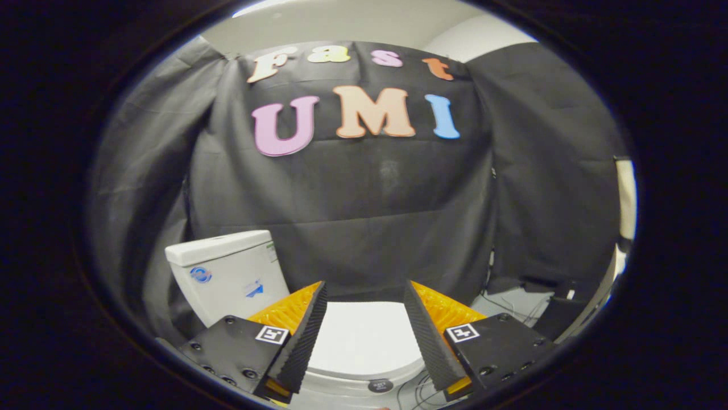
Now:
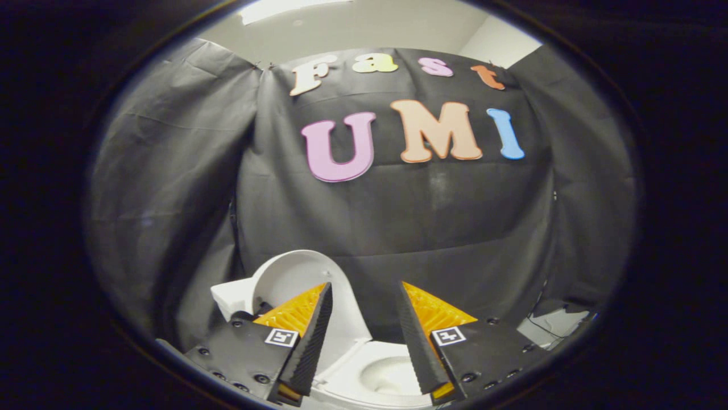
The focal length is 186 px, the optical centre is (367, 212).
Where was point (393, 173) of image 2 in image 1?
[331, 147]
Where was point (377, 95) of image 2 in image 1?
[325, 82]
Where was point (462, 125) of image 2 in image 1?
[397, 107]
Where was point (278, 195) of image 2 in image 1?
[228, 171]
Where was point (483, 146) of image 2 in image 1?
[416, 125]
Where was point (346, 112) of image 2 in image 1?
[294, 96]
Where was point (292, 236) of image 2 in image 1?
[238, 208]
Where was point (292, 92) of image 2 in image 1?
[250, 79]
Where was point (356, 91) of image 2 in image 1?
[306, 79]
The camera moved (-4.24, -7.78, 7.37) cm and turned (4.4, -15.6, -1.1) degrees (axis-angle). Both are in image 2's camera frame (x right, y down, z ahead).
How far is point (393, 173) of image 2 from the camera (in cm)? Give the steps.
Match in image 1: (331, 147)
Lens distortion: too large to triangulate
Depth ≈ 65.7 cm
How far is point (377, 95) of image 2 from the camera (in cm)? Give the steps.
Match in image 1: (325, 82)
Lens distortion: too large to triangulate
Depth ≈ 64.7 cm
